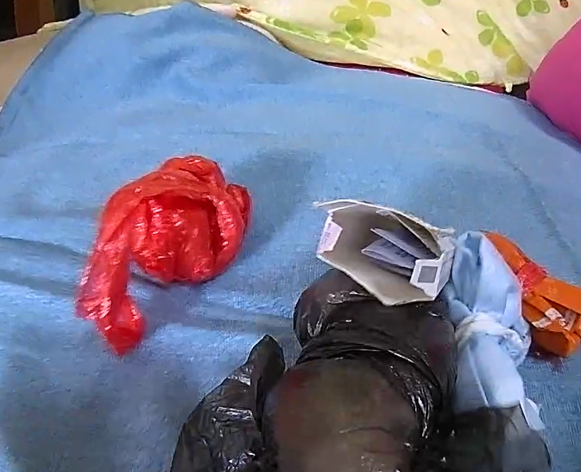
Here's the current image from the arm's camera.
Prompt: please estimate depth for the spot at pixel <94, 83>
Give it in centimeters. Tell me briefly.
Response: The range from the camera to the spot at pixel <94, 83> is 44.3 centimeters.

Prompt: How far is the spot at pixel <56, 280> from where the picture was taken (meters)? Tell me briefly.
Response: The camera sees the spot at pixel <56, 280> at a depth of 0.210 meters.

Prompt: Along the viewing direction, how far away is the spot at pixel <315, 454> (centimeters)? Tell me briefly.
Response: From the lens, the spot at pixel <315, 454> is about 8.6 centimeters away.

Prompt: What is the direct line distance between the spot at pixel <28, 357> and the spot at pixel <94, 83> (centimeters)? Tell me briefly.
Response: The distance from the spot at pixel <28, 357> to the spot at pixel <94, 83> is 37.0 centimeters.

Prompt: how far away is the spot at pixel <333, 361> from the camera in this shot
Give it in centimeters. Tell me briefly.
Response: The camera sees the spot at pixel <333, 361> at a depth of 11.0 centimeters.

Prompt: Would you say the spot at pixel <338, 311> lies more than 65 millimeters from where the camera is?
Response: yes

